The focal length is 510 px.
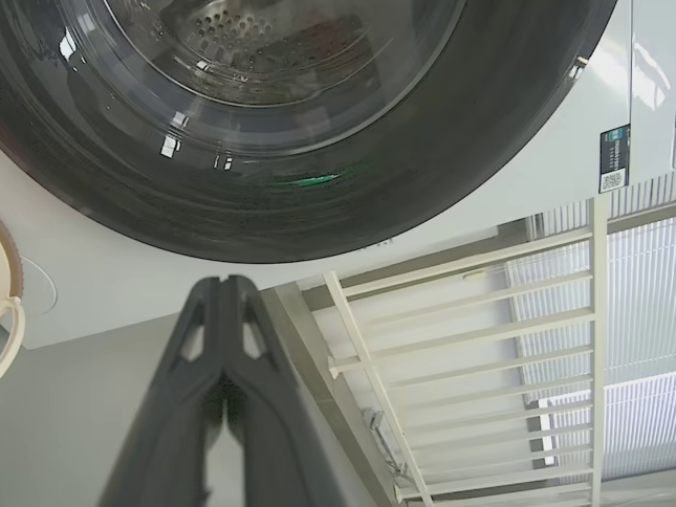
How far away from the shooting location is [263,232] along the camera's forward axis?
1.515ft

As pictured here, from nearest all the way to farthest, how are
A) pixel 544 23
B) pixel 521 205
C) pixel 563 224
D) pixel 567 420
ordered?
pixel 544 23 → pixel 521 205 → pixel 563 224 → pixel 567 420

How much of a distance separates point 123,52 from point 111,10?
3.4 centimetres

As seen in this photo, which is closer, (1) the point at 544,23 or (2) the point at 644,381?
(1) the point at 544,23

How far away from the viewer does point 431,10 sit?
0.391m

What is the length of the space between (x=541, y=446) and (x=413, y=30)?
2.811m

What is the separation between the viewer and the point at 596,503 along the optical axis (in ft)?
9.996

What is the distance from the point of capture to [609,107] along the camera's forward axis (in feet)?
1.526

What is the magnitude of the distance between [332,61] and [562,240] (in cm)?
160.4

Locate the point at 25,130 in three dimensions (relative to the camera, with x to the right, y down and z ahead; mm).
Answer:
(-250, -99, 375)

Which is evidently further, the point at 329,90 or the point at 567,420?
the point at 567,420

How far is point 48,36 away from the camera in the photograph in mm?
350

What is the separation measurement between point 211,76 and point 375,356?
185.0 centimetres

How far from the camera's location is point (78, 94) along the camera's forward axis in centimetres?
37.6

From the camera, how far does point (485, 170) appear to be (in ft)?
1.423

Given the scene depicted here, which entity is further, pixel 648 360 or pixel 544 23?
pixel 648 360

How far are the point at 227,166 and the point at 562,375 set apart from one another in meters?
2.212

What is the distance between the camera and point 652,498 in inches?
121.54

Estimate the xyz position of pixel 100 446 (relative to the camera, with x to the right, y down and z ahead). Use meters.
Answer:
(-0.357, 0.297, 0.734)

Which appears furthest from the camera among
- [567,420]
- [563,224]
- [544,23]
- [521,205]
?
[567,420]

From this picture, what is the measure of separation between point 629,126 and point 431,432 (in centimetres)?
238.0

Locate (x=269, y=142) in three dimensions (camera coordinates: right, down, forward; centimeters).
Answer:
(-5.9, -9.7, 44.9)

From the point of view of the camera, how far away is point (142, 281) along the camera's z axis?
53.7 centimetres
